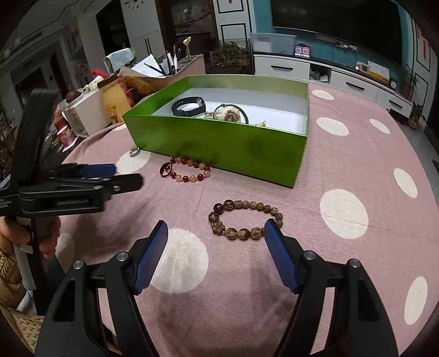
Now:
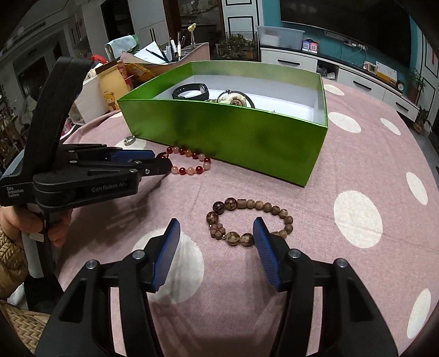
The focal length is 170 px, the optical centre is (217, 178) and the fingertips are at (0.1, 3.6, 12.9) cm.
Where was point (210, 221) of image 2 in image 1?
[211, 220]
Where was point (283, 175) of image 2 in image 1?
[273, 179]
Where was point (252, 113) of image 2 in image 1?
[244, 128]
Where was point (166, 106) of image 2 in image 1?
[167, 123]
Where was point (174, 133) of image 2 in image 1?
[175, 145]
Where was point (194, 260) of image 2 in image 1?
[199, 253]
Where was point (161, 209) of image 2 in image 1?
[169, 212]
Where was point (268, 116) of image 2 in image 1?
[259, 130]
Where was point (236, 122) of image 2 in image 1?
[231, 136]
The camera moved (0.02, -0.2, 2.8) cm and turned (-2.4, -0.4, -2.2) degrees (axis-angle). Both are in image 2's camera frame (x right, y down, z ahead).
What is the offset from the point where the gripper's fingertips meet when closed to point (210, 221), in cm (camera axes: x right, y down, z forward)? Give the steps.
Same point in image 1: (211, 220)
Lens distortion: small
Corrected for the turn = (211, 220) rotated by (2.4, 0.4, 2.2) degrees = (211, 212)
Disparity in y = 212 - 221 = -9 px, too small to triangulate
Estimated depth ≈ 14.5 cm
Right of the camera = (x - centre x) * depth / focal length = (210 - 217) * 14.5 / 170 = -0.6 cm
Down from the camera = (y - centre y) * depth / focal length = (221 - 178) * 14.5 / 170 = 3.7 cm
From the fingertips = (right, down, depth) - fingertips = (-0.6, 3.7, 14.5) - (0.1, 3.6, 12.9) = (-0.7, 0.1, 1.6) cm
Between the fingers? maybe
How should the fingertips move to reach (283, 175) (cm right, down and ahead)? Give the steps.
Same point in image 1: (273, 179)
Lens distortion: small
Corrected for the turn = (273, 179) rotated by (2.4, 0.4, 2.2) degrees = (274, 174)
Disparity in x = 274 - 283 = -9 px, too small to triangulate
Estimated depth ≈ 16.4 cm
Right of the camera ≈ 6.8 cm
Down from the camera ≈ -0.3 cm
From the fingertips = (right, down, depth) - fingertips = (6.8, -0.3, 16.4) - (0.1, 3.6, 12.9) = (6.7, -3.9, 3.5) cm
Between the fingers? no
